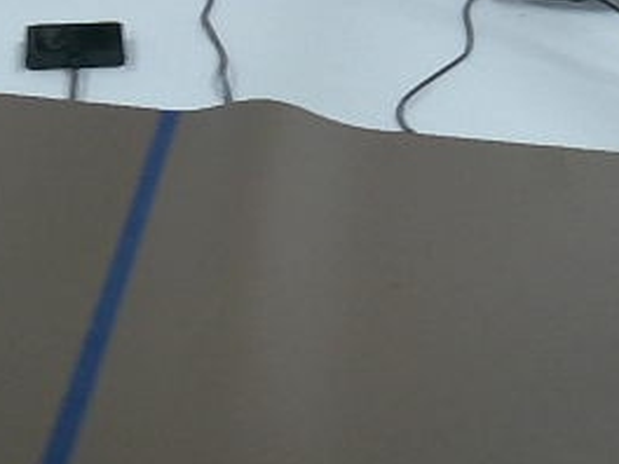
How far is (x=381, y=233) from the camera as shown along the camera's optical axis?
49.2 centimetres

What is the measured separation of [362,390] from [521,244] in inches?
4.74

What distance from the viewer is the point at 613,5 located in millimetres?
877

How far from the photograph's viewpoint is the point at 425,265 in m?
0.479

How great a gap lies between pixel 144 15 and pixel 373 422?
508mm

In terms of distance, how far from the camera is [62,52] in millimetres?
755

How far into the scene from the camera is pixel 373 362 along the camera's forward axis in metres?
0.431

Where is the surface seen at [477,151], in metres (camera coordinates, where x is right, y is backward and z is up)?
(0.083, -0.550, 0.041)

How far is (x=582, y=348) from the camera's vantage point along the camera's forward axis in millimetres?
451

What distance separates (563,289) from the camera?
476mm

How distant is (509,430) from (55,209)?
0.710 feet

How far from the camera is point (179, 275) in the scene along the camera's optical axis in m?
0.457

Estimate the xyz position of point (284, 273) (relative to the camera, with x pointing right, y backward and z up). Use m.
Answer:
(-0.011, -0.465, -0.017)

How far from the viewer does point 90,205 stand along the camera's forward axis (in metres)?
0.486

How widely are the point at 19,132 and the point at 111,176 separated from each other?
5.8cm

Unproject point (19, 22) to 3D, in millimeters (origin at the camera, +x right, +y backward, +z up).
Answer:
(-215, -793, 156)

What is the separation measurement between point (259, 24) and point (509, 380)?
0.476 metres

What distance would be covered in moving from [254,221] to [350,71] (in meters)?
0.334
